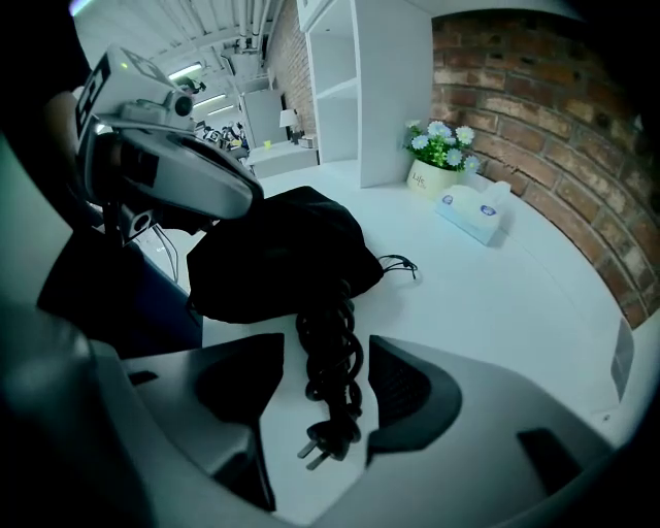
**Is the separation between the spot at pixel (376, 340) and the camera under 4 centimeters? Return a boolean.**
false

**Is the separation between the spot at pixel (468, 251) and the camera under 40 centimeters? Return a boolean.**
true

**Is the separation between the spot at pixel (460, 244) and the camera under 41 centimeters? Return a boolean.**
true

**Is the separation between the spot at pixel (273, 145) and the camera under 300 centimeters? Return a boolean.**
true

**Is the separation between the spot at pixel (425, 195) and the camera under 70 centimeters? Return a boolean.**
true

**Is the separation between the spot at pixel (229, 161) and the camera under 5.2 centimeters? Return a boolean.**
false

